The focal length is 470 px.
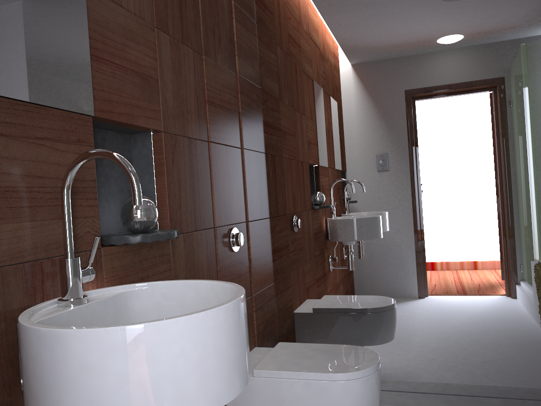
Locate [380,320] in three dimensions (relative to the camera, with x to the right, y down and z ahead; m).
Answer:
(0.51, 0.54, 2.15)

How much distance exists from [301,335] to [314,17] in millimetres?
1521

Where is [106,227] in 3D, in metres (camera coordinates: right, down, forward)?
(-0.46, 0.07, 1.33)

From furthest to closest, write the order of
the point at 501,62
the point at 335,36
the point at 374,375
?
the point at 335,36 > the point at 501,62 > the point at 374,375

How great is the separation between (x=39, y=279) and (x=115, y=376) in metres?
0.35

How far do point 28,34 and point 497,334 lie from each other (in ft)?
6.59

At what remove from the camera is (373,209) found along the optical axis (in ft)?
7.04

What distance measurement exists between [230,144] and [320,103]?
0.55 m

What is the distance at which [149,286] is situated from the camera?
1099 mm

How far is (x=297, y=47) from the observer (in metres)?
2.24

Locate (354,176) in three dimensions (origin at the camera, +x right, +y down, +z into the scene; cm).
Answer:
(39, -12, 217)

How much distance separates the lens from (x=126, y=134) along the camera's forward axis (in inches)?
56.8

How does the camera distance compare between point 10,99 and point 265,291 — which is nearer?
point 10,99

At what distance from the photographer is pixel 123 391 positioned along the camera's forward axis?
706 mm

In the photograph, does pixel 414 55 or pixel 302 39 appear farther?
pixel 302 39

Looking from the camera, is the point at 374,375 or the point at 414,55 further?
the point at 414,55

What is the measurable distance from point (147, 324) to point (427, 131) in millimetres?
1684

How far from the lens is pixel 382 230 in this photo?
214 centimetres

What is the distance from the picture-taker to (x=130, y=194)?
4.75ft

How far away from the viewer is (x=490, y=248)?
200cm

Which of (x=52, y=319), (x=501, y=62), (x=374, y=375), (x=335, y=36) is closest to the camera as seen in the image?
(x=52, y=319)

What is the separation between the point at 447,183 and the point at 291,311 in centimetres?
94

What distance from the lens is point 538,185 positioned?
193 centimetres
